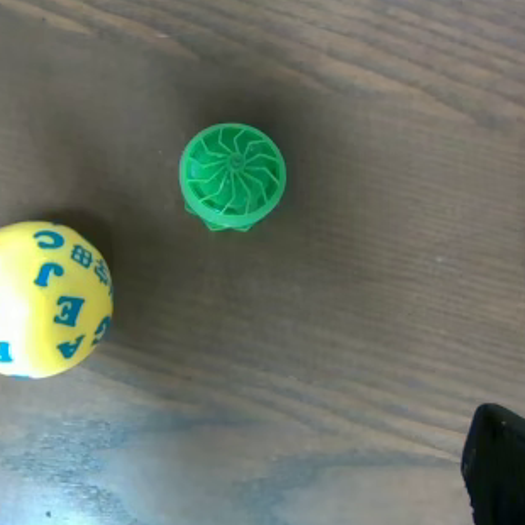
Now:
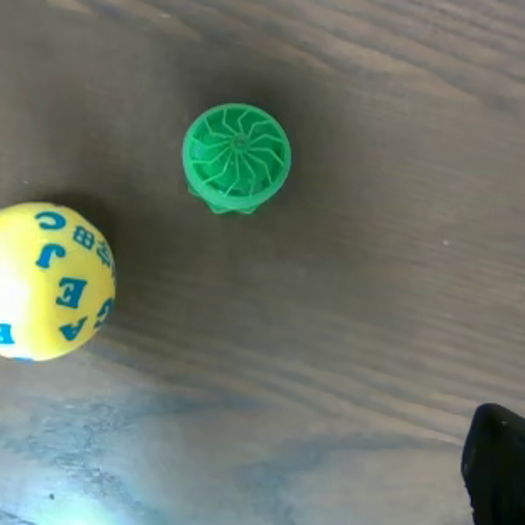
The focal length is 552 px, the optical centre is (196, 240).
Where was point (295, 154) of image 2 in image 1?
[290, 173]
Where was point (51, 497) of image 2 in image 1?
[48, 514]
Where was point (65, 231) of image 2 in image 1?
[63, 250]
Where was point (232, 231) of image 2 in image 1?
[228, 247]
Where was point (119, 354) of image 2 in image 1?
[116, 371]
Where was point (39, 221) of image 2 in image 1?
[38, 239]
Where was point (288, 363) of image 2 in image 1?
[284, 379]
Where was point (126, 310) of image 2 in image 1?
[123, 327]
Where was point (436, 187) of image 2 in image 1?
[429, 204]
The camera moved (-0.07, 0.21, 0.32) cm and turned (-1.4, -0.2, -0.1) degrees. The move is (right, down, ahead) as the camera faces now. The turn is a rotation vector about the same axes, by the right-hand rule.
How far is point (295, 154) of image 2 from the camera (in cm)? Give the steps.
Same point in image 1: (290, 173)
Lens distortion: small
Corrected for the turn = (290, 173) rotated by (1.4, 0.2, 0.1) degrees = (292, 159)
Shift in y = 159 - 154 = 5 px, too small to triangulate
Depth by eye ≈ 29.0 cm
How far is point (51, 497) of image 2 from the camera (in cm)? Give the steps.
Same point in image 1: (48, 514)
Lens distortion: small
Corrected for the turn = (48, 514) rotated by (1.4, 0.2, 0.1) degrees = (51, 497)
Shift in x = 51 - 51 = 0 px, too small to triangulate
Depth by eye ≈ 24.6 cm
